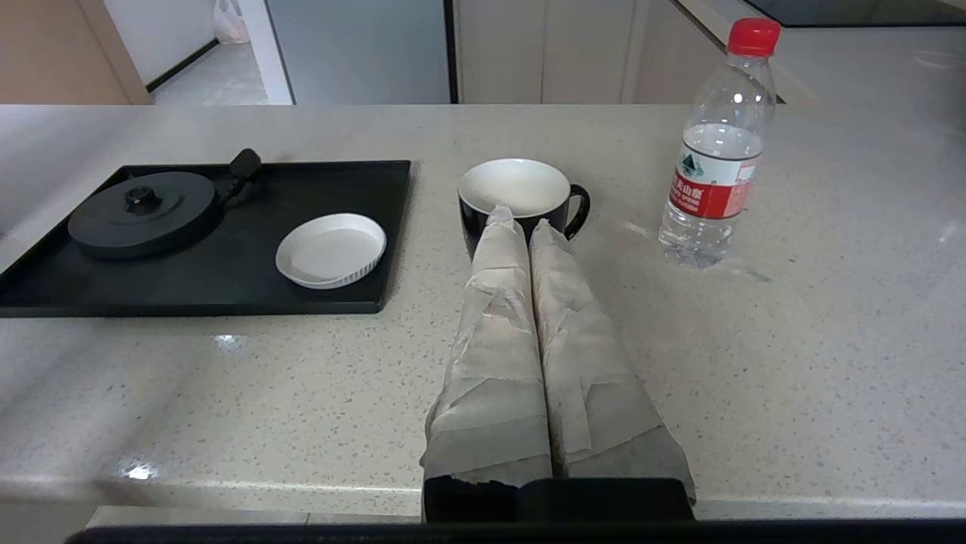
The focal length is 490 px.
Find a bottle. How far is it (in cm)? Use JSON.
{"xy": [733, 110], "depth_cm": 35.8}
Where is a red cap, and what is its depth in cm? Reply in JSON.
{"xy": [752, 38], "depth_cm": 32.7}
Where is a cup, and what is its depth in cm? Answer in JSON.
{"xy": [521, 183], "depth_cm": 42.0}
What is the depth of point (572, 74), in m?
1.797
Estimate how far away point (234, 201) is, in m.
0.538
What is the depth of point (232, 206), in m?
0.531
